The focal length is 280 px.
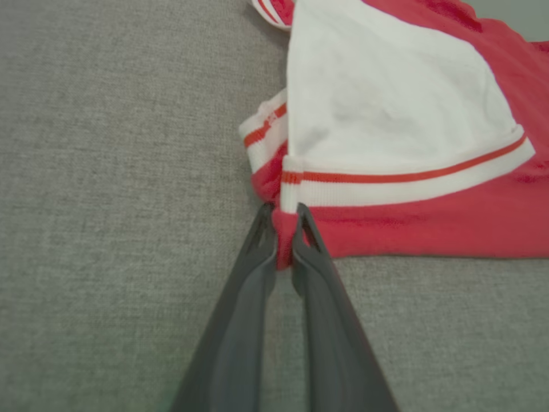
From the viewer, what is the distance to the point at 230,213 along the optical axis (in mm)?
104

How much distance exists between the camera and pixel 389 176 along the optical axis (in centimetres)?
12.3

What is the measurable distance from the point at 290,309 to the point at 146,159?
0.076 meters

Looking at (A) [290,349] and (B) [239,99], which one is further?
(B) [239,99]

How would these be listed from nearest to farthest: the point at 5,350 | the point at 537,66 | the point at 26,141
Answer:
the point at 5,350
the point at 26,141
the point at 537,66

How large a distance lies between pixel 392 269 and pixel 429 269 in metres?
0.017

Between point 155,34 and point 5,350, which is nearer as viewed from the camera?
point 5,350

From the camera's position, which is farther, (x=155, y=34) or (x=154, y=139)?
(x=155, y=34)

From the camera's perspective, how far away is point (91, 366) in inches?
3.04

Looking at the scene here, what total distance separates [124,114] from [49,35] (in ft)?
0.206

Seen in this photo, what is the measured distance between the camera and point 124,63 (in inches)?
4.90

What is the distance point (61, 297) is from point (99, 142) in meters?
0.056

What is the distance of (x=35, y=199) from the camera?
9.0 cm

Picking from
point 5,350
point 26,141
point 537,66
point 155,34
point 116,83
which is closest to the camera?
point 5,350

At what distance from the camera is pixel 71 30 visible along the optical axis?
12.7 cm

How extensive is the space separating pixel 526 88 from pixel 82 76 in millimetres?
265

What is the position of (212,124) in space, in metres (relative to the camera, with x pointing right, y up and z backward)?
(-0.027, 0.035, -0.120)

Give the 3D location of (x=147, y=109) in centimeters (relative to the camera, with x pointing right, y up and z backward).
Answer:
(-5.3, 4.1, -11.6)

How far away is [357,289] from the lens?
0.104 meters

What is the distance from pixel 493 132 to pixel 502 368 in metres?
0.115

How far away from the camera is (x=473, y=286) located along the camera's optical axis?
4.57 inches

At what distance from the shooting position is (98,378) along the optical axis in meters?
0.076

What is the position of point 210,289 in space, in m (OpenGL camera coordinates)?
(-0.021, -0.027, -0.092)
